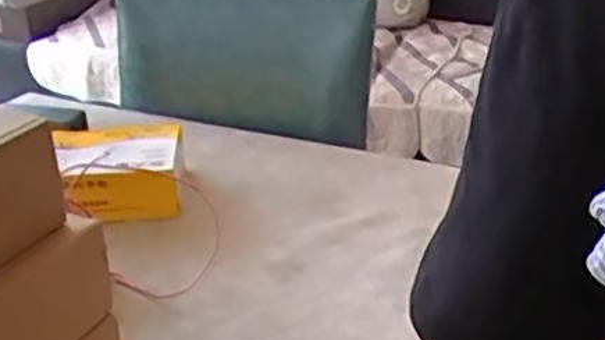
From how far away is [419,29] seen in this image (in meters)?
2.590

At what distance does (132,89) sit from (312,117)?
293 millimetres

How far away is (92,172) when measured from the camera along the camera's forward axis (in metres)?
0.865

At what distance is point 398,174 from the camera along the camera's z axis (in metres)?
0.953

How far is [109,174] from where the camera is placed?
88.0 centimetres

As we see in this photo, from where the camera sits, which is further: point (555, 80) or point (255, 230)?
point (255, 230)

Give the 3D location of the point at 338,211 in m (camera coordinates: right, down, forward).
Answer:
(0.042, 0.048, 0.910)

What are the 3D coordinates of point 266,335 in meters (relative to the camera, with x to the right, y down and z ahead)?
(-0.033, 0.152, 0.718)

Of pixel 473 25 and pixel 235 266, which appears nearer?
pixel 235 266

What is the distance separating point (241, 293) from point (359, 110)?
44.0cm

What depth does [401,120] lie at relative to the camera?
2.259m

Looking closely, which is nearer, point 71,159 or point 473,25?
point 71,159

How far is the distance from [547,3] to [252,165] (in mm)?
749

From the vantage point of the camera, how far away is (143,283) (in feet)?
2.559

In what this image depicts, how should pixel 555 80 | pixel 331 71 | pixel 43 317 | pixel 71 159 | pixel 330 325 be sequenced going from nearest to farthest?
pixel 555 80
pixel 43 317
pixel 330 325
pixel 71 159
pixel 331 71

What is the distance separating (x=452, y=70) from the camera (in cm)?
234.8

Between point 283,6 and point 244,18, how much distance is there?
0.214 ft

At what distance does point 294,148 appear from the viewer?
1045 mm

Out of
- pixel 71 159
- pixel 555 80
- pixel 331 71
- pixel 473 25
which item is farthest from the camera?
pixel 473 25

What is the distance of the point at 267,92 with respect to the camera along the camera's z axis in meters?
1.137

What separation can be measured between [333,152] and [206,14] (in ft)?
0.956

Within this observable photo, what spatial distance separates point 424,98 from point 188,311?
159.4cm

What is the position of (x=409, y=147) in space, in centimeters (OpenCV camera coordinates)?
(30.7, -6.6, 223.3)
